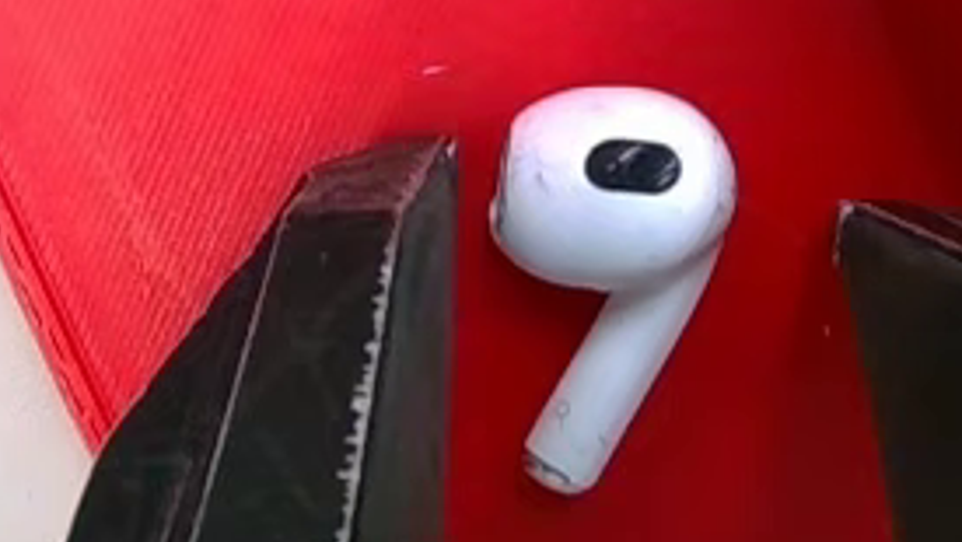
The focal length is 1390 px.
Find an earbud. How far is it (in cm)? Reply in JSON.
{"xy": [613, 197], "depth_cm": 9.8}
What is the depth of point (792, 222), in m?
0.11
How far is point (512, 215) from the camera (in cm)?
10.0
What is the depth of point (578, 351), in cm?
10.6
